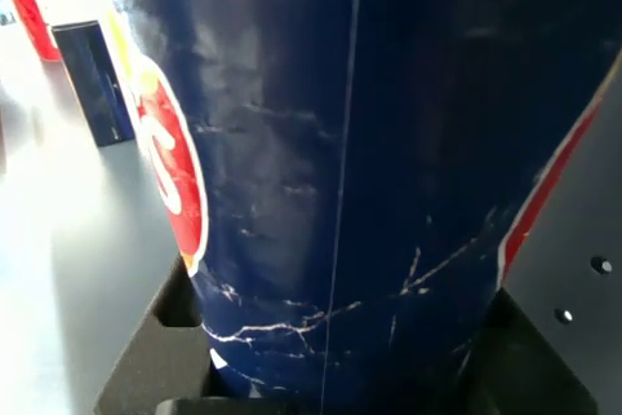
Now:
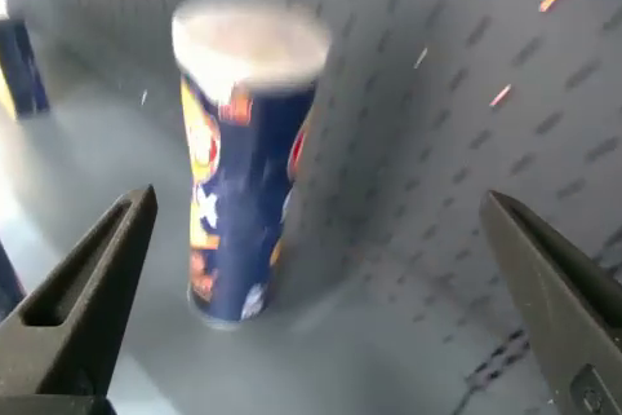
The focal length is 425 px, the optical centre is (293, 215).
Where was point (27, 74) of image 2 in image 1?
[105, 93]
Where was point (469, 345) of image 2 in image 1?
out of view
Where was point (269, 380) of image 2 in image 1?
out of view
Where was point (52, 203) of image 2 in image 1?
[99, 259]
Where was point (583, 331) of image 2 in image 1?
on the gripper
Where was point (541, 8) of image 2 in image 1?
out of view
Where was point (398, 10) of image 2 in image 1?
out of view
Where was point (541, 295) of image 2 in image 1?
on the gripper
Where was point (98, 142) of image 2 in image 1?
hidden
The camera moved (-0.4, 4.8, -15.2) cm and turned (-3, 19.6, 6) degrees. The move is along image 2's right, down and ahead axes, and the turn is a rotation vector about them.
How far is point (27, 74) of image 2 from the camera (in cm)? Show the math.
In image 1: (105, 93)
Lens distortion: small
With the camera's turn undone = (105, 93) rotated by (3, -19.6, -6) degrees = (-134, 67)
Parallax in x = -134 - 27 = -161 px
Pixels from centre = -134 - 293 = -427 px
Depth = (focal length × move right - pixels from centre × move ahead) / parallax = (425 × (-0.4) - (-427) × (-15.2)) / (-161) = (-170 - 6490.4) / (-161) = -6660.4 / (-161) = 41.4 cm
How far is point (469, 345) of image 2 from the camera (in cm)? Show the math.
In image 1: out of view, so can't triangulate
Depth ≈ 29.3 cm
